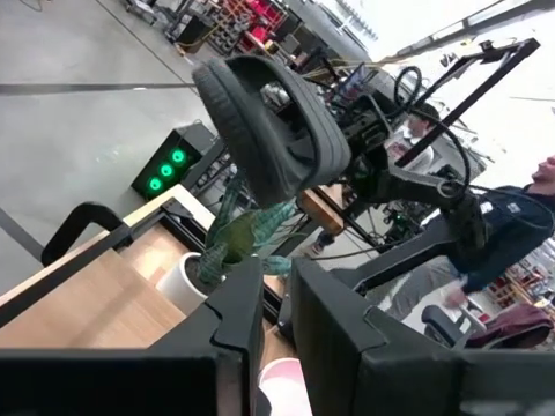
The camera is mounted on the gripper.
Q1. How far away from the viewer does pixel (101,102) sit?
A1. Roughly 281.4 cm from the viewpoint.

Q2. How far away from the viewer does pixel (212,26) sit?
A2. Roughly 488.0 cm from the viewpoint.

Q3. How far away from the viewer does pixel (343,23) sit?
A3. Roughly 464.0 cm from the viewpoint.

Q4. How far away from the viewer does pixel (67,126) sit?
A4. Roughly 225.7 cm from the viewpoint.

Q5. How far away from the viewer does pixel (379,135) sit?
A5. Roughly 49.5 cm from the viewpoint.

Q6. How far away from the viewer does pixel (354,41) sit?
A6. Roughly 463.0 cm from the viewpoint.

